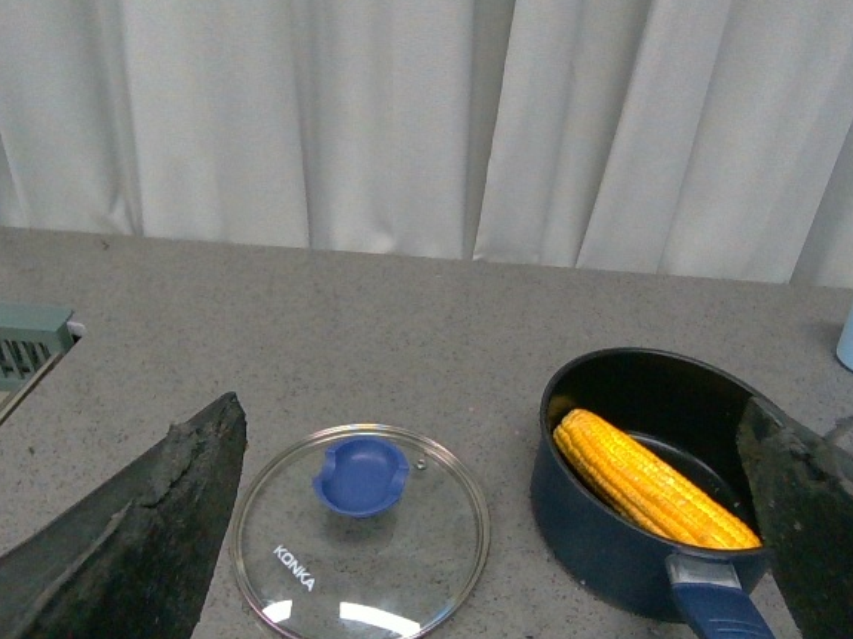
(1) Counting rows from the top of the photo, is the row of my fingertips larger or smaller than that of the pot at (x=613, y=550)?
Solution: smaller
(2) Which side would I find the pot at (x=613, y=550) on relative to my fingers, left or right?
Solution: right
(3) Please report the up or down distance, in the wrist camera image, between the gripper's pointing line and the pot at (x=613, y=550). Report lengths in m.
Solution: down: 0.222 m
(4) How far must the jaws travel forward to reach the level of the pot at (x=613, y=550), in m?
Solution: 0.143 m
